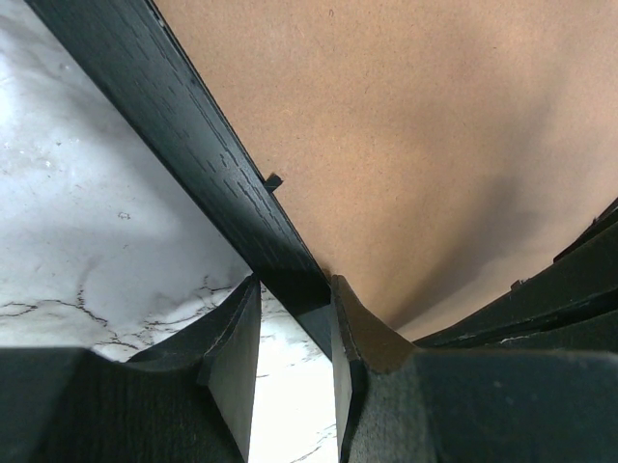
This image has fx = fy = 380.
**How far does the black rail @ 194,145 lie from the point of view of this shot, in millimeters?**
around 94 mm

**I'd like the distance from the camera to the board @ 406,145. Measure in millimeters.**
around 142 mm

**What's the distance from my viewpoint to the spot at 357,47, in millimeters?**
around 112 mm

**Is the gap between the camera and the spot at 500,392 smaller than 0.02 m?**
no

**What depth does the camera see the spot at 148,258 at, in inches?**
around 5.0 in

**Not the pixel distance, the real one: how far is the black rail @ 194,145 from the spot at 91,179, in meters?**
around 0.036 m

